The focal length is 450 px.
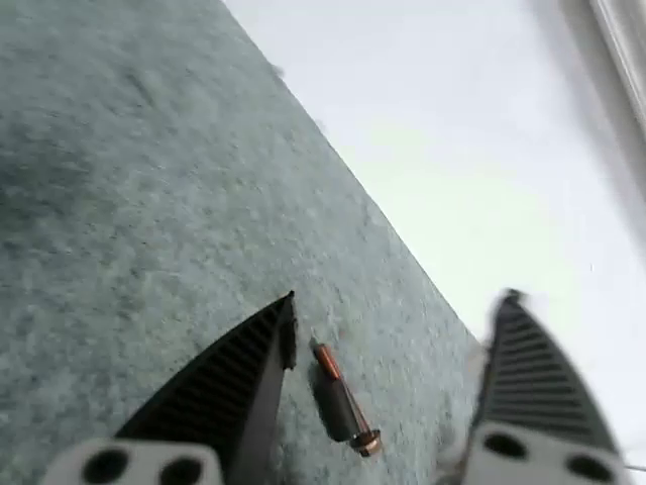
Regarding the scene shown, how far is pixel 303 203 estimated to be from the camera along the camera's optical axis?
0.355 m

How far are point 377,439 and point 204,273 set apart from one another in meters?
0.146

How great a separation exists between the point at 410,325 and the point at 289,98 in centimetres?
23.6

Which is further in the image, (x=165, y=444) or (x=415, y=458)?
(x=415, y=458)

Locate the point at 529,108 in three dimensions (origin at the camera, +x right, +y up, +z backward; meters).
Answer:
(0.179, 0.117, -0.396)

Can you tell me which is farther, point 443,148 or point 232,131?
point 443,148

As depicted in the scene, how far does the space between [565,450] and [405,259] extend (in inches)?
16.35

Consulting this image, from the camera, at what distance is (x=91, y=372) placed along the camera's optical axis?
171 mm

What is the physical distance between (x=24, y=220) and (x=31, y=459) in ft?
0.280

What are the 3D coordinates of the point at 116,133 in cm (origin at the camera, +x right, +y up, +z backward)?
(-10.4, 5.5, -23.0)

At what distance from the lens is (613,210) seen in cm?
43.8

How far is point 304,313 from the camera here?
0.296 m

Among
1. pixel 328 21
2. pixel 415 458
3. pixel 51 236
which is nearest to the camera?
pixel 51 236

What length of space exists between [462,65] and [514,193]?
0.136m

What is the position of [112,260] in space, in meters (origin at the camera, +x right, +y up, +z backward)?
(-0.091, -0.007, -0.197)

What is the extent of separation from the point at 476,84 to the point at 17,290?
0.367 m

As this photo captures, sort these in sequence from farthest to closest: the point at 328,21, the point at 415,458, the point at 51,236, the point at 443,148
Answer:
the point at 443,148, the point at 328,21, the point at 415,458, the point at 51,236

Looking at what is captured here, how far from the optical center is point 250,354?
0.352 feet

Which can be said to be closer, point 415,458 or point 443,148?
point 415,458

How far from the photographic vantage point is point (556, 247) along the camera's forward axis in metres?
0.472

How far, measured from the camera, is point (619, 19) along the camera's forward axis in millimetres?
334

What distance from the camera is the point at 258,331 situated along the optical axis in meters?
0.116

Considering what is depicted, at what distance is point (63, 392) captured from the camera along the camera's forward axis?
0.160 metres
